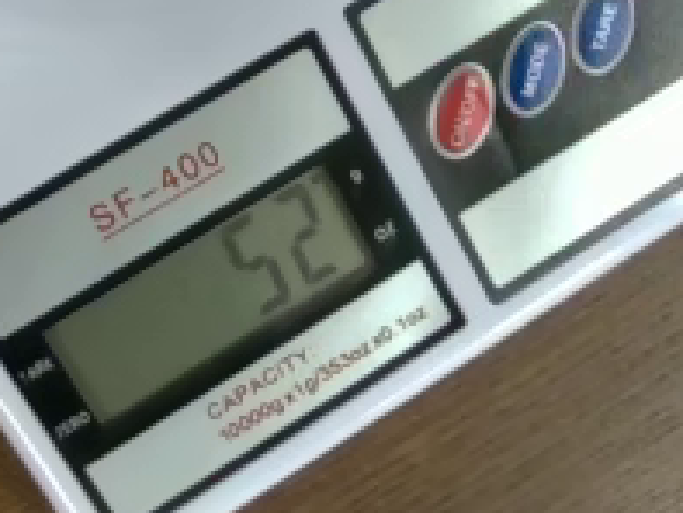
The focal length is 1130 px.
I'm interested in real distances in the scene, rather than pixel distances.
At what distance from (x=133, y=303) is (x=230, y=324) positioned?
16mm

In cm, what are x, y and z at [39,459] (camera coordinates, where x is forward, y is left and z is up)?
(17.4, 4.8, -3.2)

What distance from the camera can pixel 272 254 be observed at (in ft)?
0.593

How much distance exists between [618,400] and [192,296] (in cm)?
8.8

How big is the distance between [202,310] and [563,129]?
6.8cm

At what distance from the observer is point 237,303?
180 millimetres

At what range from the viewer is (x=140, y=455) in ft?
0.583

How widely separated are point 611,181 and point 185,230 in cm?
7.4

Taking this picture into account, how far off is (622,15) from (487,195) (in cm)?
3.8

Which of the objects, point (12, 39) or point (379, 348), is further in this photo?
point (379, 348)

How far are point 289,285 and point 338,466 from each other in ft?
0.131

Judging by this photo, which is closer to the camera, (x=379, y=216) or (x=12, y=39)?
(x=12, y=39)

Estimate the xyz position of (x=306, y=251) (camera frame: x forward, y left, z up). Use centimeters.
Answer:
(18.2, 0.6, 0.1)

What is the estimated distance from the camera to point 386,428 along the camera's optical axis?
0.205m

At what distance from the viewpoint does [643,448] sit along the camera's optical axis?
218mm

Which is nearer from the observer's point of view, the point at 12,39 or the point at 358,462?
the point at 12,39

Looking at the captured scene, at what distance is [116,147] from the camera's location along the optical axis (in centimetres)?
17.1

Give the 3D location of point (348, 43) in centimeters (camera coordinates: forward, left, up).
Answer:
(18.0, -0.1, 3.4)

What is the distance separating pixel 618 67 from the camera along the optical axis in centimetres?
19.5

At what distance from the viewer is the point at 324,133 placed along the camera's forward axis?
18.1cm

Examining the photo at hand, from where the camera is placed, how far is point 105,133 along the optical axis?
6.72 inches
